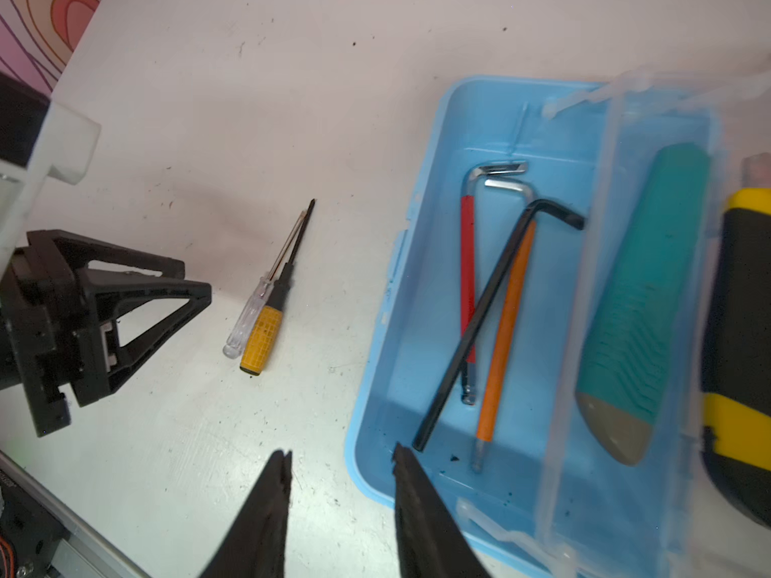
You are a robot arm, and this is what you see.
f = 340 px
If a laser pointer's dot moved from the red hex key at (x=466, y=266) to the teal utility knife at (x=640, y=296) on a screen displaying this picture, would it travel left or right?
Right.

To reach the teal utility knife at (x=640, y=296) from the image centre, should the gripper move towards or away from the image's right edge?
Towards.

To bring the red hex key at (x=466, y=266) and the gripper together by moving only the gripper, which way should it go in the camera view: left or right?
Right.

